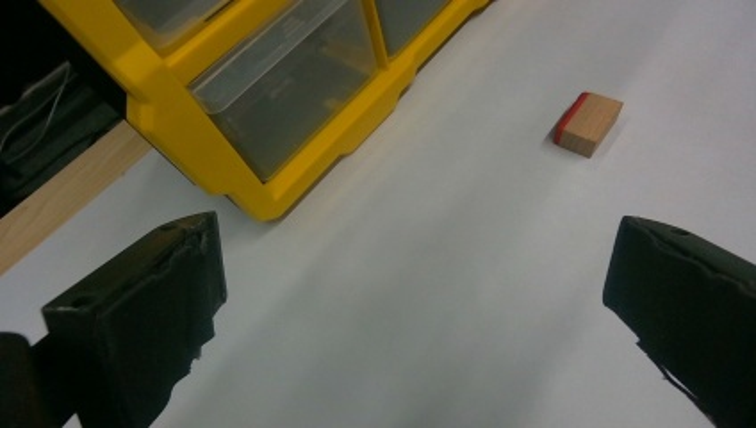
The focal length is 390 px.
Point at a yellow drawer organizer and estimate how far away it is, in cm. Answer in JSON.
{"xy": [262, 82], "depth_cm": 19.8}
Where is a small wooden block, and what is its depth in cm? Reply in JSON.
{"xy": [589, 120], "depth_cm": 22.6}
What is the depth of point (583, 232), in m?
0.210
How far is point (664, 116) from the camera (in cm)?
23.4
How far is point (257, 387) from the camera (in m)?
0.206
